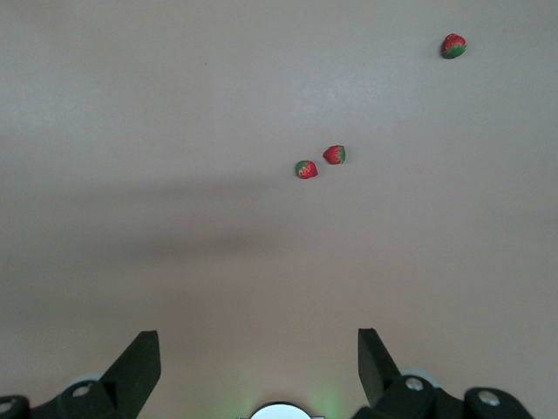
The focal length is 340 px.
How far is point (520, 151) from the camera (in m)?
0.583
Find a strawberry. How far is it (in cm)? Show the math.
Pixel: (454, 47)
Endpoints: (443, 42), (463, 52)
Apparent size = sqrt((463 - 443)^2 + (52 - 42)^2) = 22 px
Actual size: about 3.4 cm
Depth = focal length * actual size / apparent size = 340 * 3.4 / 22 = 52.5 cm
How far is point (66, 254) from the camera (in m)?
0.638
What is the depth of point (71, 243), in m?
0.633
